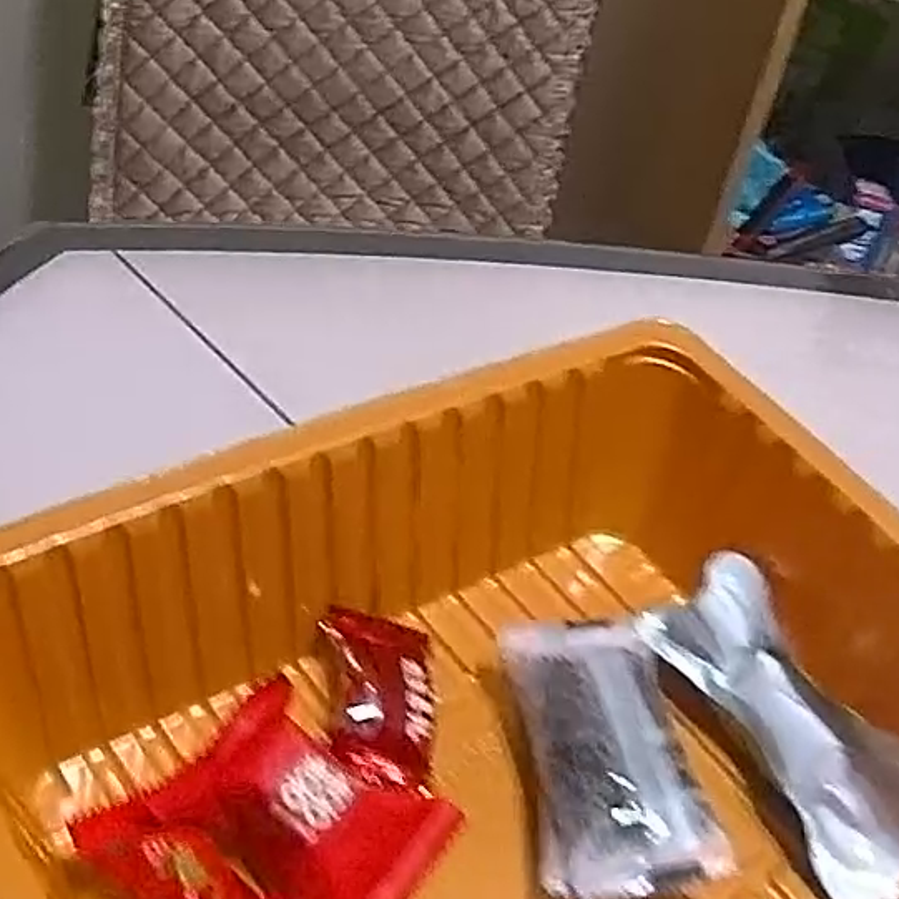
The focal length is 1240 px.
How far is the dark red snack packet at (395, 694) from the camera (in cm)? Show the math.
Actual size ≈ 2.9 cm
Edge pixels: (334, 700), (435, 691)
Size in the image = √((435 − 334)² + (700 − 691)²) = 101 px
Depth = focal length × actual size ÷ size in the image = 1240 × 2.9 ÷ 101 = 35.6 cm
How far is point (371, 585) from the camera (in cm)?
35.9
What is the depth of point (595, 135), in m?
1.253
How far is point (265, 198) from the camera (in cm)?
107.7
